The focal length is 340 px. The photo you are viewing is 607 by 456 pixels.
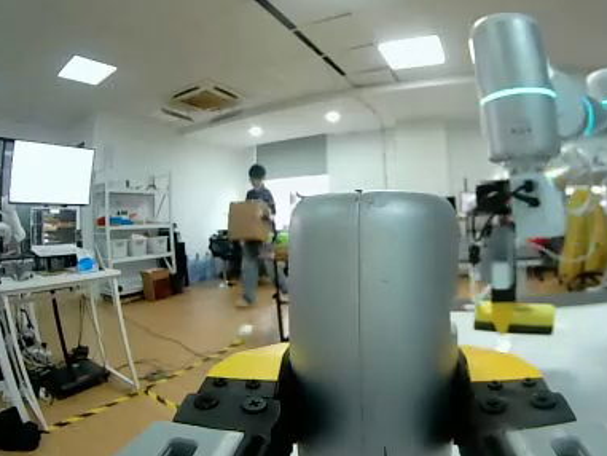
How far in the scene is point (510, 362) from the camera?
0.08 meters

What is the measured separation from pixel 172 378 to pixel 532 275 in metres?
4.21

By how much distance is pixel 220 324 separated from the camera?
3.17m

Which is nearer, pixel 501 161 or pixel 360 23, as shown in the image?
pixel 501 161

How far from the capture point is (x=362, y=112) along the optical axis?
4.61 metres

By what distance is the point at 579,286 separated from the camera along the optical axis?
265.0 centimetres

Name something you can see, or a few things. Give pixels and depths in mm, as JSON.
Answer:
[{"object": "probe", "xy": [375, 334], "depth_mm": 76}]

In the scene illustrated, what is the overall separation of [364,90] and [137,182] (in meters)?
3.46

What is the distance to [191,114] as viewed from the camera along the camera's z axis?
4.64m

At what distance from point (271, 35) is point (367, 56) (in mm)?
1060

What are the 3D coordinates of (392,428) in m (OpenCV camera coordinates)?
(0.020, 0.052, 0.074)

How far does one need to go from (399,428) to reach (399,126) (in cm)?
512.9

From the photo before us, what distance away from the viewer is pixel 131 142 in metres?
4.47

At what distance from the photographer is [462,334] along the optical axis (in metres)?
0.54

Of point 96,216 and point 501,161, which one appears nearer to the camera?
point 501,161

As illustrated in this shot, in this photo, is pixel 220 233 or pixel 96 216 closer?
pixel 96 216

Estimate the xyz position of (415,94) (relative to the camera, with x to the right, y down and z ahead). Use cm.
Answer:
(139.4, -172.9, 395.0)

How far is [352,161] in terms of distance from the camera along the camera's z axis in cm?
511.3
